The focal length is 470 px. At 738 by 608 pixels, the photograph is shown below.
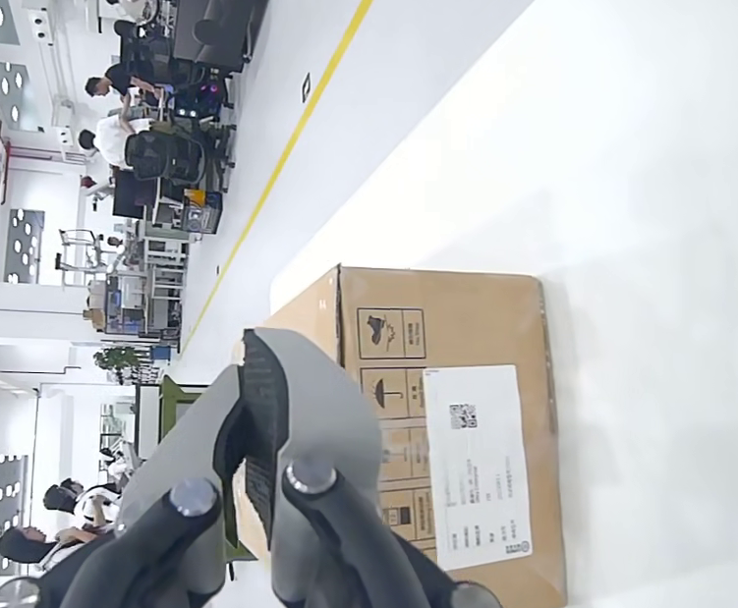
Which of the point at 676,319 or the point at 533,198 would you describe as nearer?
the point at 676,319

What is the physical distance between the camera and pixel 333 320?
31.2 centimetres

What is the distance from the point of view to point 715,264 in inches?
10.97

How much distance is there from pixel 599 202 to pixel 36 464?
7.534 m

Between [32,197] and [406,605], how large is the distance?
7.785 m

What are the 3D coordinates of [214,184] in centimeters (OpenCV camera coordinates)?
(-152.1, -117.2, 454.0)

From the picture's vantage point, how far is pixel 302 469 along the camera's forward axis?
0.082 meters

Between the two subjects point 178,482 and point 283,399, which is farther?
point 283,399

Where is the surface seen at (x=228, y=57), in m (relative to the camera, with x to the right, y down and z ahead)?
(-1.078, -1.878, 3.633)

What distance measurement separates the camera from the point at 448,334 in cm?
33.0

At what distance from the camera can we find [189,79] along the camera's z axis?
402.1 cm

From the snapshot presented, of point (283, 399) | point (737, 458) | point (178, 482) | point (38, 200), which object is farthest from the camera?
point (38, 200)

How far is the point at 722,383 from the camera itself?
26.9 cm

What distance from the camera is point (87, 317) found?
5.399m

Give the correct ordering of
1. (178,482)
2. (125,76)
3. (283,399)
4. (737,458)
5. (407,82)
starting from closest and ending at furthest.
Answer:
1. (178,482)
2. (283,399)
3. (737,458)
4. (407,82)
5. (125,76)

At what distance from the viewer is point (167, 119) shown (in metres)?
4.201

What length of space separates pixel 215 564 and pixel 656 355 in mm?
295

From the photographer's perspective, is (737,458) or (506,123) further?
(506,123)

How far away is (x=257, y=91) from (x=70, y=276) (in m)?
4.043

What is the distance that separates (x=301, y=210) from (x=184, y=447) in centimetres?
269.0

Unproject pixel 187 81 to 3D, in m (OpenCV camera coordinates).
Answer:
(-1.570, -1.931, 4.026)

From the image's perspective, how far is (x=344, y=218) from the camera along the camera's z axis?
696 mm

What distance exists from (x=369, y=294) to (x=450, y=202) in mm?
201
